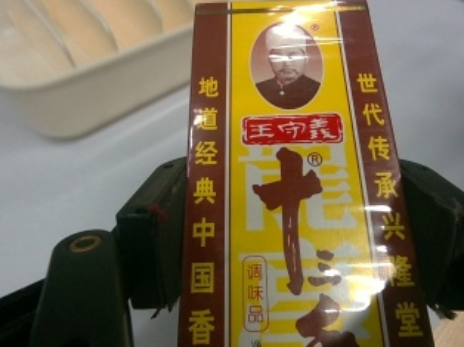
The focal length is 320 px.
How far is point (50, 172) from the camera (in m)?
0.185
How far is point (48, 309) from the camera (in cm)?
4.7
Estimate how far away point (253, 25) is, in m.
0.097
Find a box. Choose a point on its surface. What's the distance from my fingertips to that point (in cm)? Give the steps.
Where the fingertips would meet: pixel (289, 191), depth ≈ 11.4 cm
Box: pixel (302, 278), depth ≈ 7.0 cm
Ahead = object depth − fingertip depth = 7.0 − 11.4 = -4.4 cm
Right of the fingertips ≈ -0.1 cm
Down from the fingertips ≈ 1.6 cm
Straight-line distance = √(ahead² + right² + down²) = √((-4.4)² + (-0.1)² + 1.6²) = 4.7 cm
